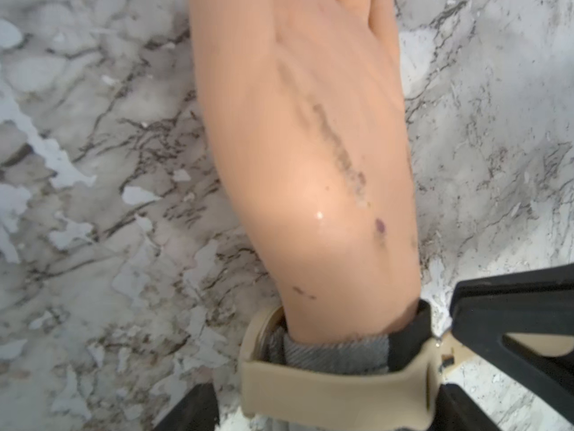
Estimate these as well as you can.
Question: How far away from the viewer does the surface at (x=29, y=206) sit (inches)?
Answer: 3.6 in

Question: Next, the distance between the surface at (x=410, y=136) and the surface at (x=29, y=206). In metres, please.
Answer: 0.144 m

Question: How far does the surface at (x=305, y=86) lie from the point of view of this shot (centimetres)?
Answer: 6.5 cm

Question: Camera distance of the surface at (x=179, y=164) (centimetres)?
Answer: 10.5 cm

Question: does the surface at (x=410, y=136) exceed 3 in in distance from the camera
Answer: yep

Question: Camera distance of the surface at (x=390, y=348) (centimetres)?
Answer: 7.8 cm

